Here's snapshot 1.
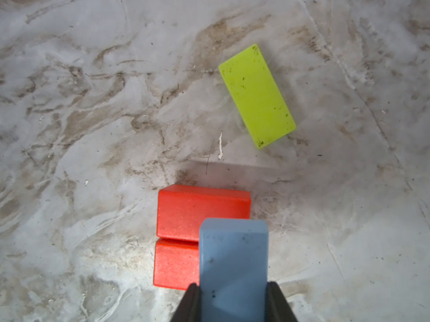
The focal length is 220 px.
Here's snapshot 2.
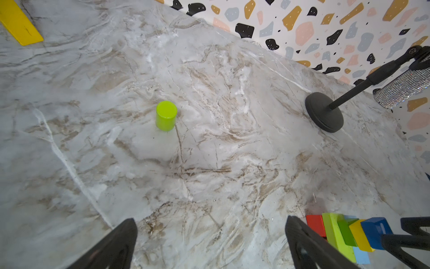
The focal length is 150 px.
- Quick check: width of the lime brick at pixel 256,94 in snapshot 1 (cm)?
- Around 3.0 cm, I'd say.
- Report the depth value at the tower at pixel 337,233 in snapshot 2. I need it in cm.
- I'd estimate 22.5 cm.
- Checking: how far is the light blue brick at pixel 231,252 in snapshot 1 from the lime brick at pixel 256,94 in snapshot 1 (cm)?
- ~10.0 cm
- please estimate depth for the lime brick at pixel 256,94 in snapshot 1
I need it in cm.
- It's about 14.6 cm away.
